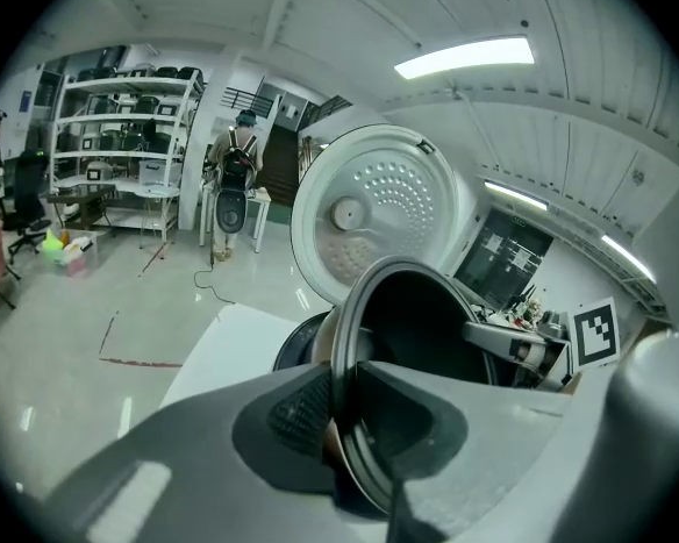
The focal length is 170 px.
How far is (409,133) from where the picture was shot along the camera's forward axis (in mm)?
177

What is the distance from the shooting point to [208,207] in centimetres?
182.6

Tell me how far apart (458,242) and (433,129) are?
2680 millimetres

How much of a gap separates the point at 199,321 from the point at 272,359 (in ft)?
3.757

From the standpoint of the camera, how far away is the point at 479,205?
3.415 m

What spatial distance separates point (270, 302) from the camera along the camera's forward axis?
5.190ft

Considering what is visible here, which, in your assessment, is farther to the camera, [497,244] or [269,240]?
[497,244]

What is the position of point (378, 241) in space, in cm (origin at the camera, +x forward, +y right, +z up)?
(25.0, 5.7, 4.4)

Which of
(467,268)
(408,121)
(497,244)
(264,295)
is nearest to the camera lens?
(264,295)

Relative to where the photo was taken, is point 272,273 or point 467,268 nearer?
point 272,273

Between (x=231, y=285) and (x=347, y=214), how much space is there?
1728 mm

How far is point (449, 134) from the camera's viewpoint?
2.231 meters

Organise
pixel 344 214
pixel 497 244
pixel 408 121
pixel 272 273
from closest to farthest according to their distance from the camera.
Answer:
pixel 344 214 < pixel 272 273 < pixel 408 121 < pixel 497 244

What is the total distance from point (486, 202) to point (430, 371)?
5252 millimetres

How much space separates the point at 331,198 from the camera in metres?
0.199

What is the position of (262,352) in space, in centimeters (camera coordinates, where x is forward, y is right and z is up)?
(36.7, -18.0, -18.9)

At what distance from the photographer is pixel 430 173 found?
8.58 inches

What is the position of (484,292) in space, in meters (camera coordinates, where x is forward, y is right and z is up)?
(3.981, 3.966, -0.556)

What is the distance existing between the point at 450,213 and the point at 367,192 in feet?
0.507

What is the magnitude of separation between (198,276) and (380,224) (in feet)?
6.160

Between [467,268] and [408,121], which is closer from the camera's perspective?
[408,121]

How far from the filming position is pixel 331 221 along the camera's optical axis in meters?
0.213

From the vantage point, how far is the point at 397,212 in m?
0.237
